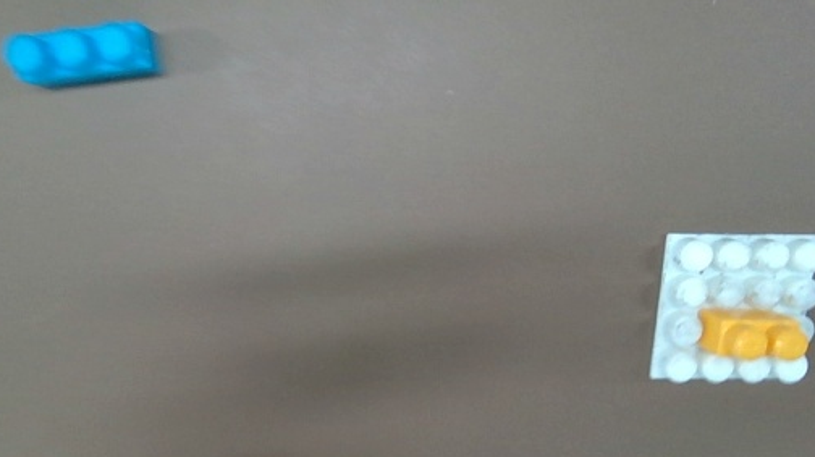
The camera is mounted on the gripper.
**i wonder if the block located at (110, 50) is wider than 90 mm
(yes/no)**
no

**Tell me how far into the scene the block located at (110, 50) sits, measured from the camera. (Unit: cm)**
~43.9 cm

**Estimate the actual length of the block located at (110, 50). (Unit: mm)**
~101 mm

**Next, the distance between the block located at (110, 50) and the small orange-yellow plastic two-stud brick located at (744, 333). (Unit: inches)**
~20.4 in

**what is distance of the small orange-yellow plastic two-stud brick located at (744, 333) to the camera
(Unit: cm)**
~48.4 cm

